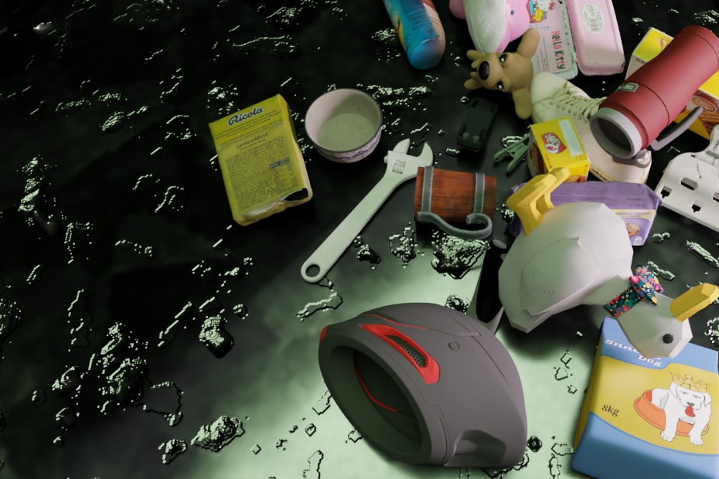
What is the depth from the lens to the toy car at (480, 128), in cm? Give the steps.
Edges: (486, 99), (467, 150)
Physical span parallel to the image plane ≈ 8.4 cm
Span in pixels = √((486 − 467)² + (150 − 99)²) = 54 px
Focal length ≈ 710 px
Depth = focal length × physical span ÷ span in pixels = 710 × 8.4 ÷ 54 = 110.4 cm
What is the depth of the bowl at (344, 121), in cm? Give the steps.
Edges: (304, 125), (382, 125)
Physical span parallel to the image plane ≈ 11.7 cm
Span in pixels = 382 − 304 = 78 px
Depth = focal length × physical span ÷ span in pixels = 710 × 11.7 ÷ 78 = 106.5 cm
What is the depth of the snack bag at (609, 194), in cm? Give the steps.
Edges: (513, 217), (651, 227)
Physical span parallel to the image plane ≈ 19.2 cm
Span in pixels = √((651 − 513)² + (227 − 217)²) = 138 px
Depth = focal length × physical span ÷ span in pixels = 710 × 19.2 ÷ 138 = 98.8 cm
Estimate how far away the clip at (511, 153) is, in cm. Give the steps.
Edges: (495, 162), (526, 133)
Physical span parallel to the image plane ≈ 6.5 cm
Span in pixels = √((526 − 495)² + (162 − 133)²) = 42 px
Depth = focal length × physical span ÷ span in pixels = 710 × 6.5 ÷ 42 = 109.9 cm
